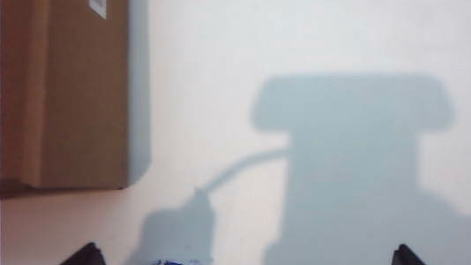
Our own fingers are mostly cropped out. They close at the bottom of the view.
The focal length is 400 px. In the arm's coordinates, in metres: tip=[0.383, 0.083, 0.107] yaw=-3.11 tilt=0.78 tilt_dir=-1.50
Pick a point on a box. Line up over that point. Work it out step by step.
Box: at (63, 79)
Spot straight below the gripper: (274, 232)
Gap right in the picture ≈ -0.064 m
Gap up in the picture ≈ 0.050 m
Picture right, in the arm's axes = (cos(yaw), sin(yaw)) = (cos(-3.11), sin(-3.11)) = (-1.000, -0.032)
Picture up, in the arm's axes = (-sin(yaw), cos(yaw)) = (0.032, -1.000)
Move = gap right · picture right + gap up · picture up = -0.064 · (-1.000, -0.032) + 0.050 · (0.032, -1.000) = (0.066, -0.048) m
Goal = tip + move = (0.383, 0.083) + (0.066, -0.048) = (0.449, 0.035) m
Distance to move = √(0.066² + (-0.048)²) = 0.082 m
Already lined up (within 0.02 m)? 0.082 ≥ 0.02, so no
